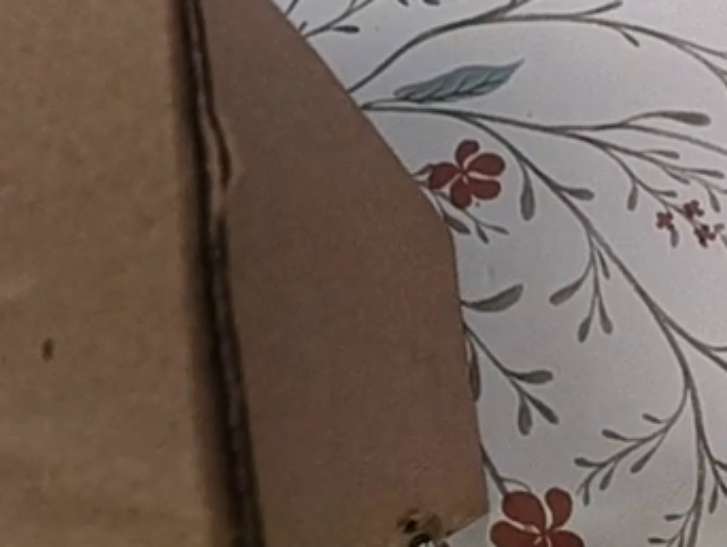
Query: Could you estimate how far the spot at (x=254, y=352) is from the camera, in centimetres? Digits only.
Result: 4.8
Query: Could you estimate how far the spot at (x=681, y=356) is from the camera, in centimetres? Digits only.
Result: 13.0
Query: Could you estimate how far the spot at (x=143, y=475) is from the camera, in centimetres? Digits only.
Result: 4.3
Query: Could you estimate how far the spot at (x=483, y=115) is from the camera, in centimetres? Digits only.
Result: 15.4
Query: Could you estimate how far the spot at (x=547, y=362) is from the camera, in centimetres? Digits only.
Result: 13.8
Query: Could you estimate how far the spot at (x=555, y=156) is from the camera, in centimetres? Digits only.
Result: 14.7
